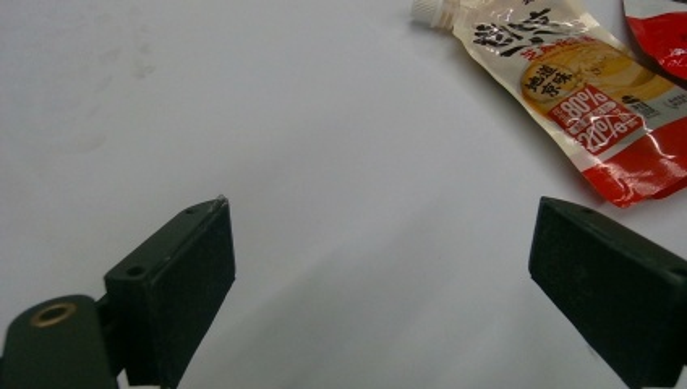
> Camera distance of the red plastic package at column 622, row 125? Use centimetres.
Around 15.0 centimeters
